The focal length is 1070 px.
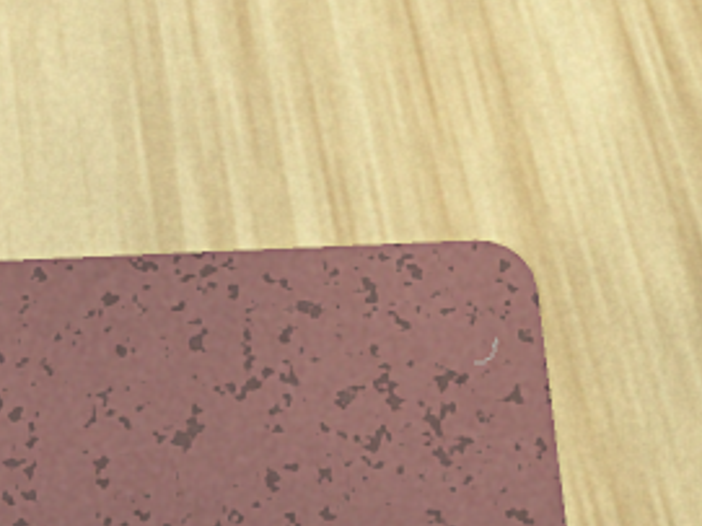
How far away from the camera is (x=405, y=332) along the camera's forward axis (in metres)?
0.204

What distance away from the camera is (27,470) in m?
0.192

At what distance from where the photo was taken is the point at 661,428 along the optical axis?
7.73 inches

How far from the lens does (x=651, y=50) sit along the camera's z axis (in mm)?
234

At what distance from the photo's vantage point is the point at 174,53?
0.761 ft
